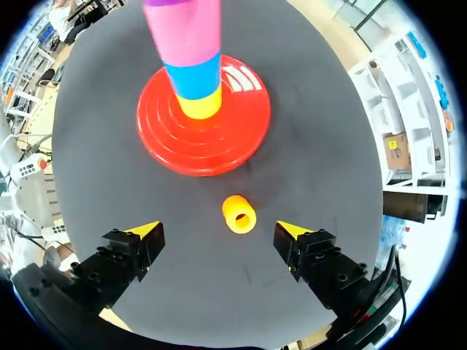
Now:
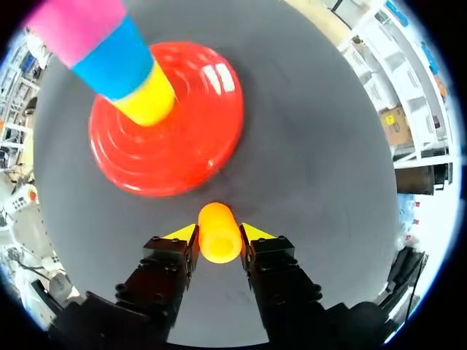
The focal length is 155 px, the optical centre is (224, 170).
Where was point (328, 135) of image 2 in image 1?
[330, 152]
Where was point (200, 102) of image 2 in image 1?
[238, 109]
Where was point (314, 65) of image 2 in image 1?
[329, 90]
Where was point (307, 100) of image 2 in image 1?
[318, 121]
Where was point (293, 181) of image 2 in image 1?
[297, 183]
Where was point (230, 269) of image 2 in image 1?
[236, 249]
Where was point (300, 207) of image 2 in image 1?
[300, 204]
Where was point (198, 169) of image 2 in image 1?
[229, 160]
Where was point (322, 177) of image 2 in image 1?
[320, 184]
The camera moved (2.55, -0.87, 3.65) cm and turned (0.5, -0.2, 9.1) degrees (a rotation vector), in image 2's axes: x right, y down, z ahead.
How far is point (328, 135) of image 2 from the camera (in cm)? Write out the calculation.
Match in image 1: (330, 152)
Lens distortion: too large to triangulate
Depth ≈ 15.0 cm
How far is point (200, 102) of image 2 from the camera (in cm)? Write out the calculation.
Match in image 1: (238, 109)
Lens distortion: too large to triangulate
Depth ≈ 12.2 cm
